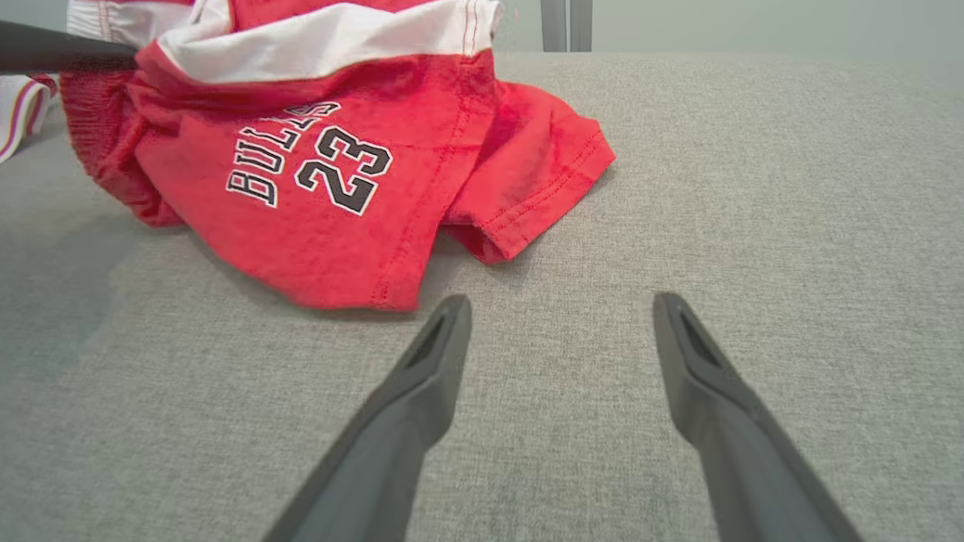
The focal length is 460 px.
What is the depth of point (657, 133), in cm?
28.1
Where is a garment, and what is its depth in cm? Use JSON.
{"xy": [321, 124], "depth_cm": 21.2}
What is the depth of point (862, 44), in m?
0.657
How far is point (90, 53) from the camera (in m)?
0.189
